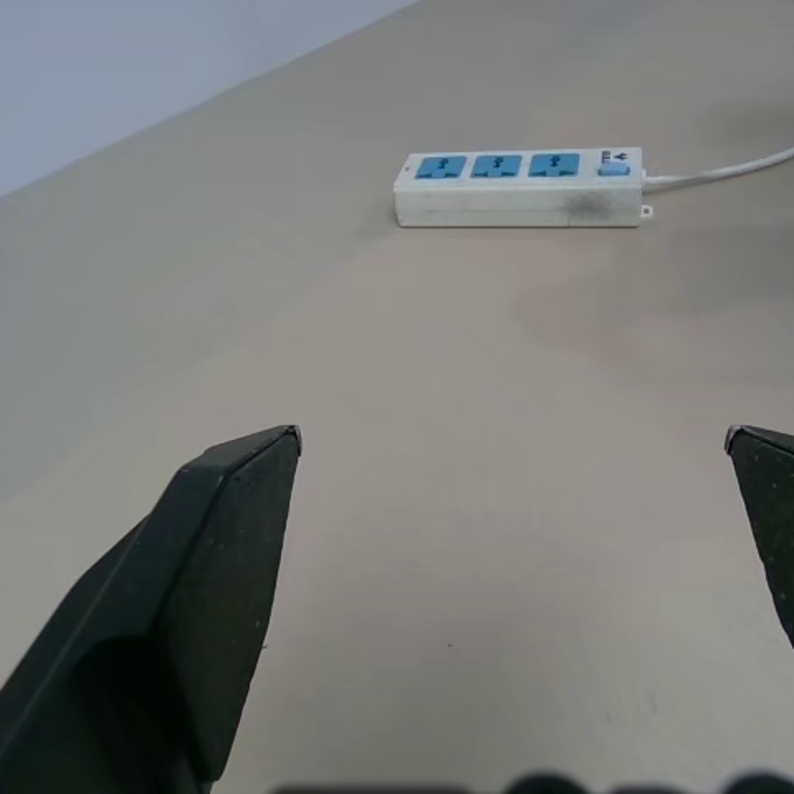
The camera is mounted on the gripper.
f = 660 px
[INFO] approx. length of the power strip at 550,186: 170 mm
